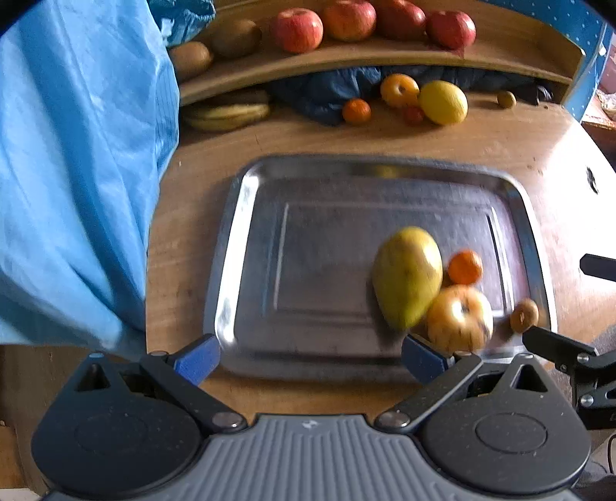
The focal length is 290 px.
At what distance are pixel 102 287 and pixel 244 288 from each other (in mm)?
144

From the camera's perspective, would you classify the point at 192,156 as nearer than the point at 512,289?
No

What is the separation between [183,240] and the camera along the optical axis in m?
0.257

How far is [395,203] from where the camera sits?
0.251 meters

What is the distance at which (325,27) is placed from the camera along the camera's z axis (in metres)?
0.255

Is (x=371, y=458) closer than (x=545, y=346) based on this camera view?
Yes

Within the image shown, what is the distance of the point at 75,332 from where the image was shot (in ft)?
0.639

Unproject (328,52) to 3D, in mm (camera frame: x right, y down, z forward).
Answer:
(22, -249, 261)

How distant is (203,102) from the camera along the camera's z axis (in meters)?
0.294

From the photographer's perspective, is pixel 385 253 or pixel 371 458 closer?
pixel 371 458

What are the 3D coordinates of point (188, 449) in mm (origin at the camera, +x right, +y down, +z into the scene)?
(-26, 38, 47)

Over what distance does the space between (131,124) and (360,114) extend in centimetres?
24.3

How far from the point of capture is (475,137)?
10.99 inches

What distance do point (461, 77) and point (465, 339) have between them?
1.149 ft

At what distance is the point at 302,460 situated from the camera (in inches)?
1.89

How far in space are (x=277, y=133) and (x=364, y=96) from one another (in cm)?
11.7

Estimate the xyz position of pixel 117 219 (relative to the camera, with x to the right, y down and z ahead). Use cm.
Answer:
(-16.2, -4.0, 19.7)

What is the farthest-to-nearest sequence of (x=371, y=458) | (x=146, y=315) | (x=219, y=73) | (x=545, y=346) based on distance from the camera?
(x=219, y=73), (x=146, y=315), (x=545, y=346), (x=371, y=458)

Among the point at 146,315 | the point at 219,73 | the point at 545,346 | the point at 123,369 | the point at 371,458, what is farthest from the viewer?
the point at 219,73

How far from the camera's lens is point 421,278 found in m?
0.177

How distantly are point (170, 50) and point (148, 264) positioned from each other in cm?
24.9

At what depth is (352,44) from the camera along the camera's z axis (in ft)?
0.873

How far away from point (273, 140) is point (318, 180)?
8.4 centimetres
